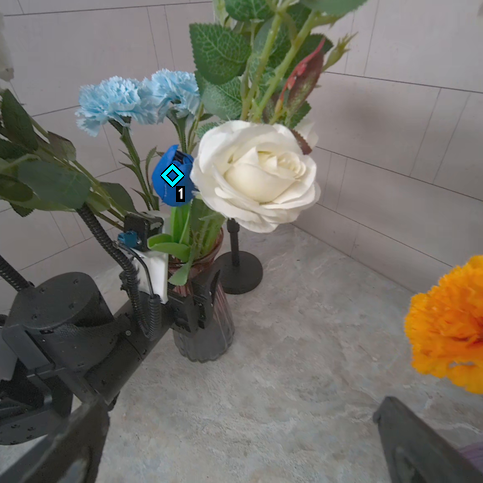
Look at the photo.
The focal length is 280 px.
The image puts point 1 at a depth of 8.0 in.
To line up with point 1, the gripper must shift left.
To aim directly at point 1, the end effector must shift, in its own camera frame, up.
